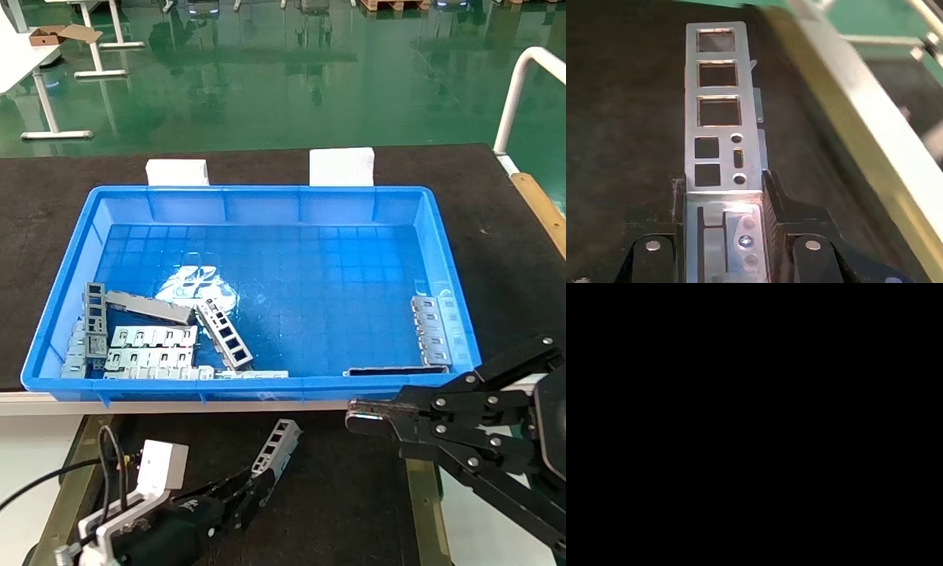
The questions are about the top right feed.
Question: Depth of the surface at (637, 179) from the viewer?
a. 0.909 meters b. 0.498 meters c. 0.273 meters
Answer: c

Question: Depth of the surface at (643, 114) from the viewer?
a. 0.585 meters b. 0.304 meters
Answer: b

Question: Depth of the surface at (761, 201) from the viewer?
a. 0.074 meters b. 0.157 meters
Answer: b

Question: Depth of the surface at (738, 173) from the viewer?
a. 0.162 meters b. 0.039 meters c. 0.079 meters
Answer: a

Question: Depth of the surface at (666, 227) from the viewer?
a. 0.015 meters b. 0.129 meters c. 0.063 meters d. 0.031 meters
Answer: b

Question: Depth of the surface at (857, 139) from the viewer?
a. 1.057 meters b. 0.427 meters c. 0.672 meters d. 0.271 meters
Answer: b

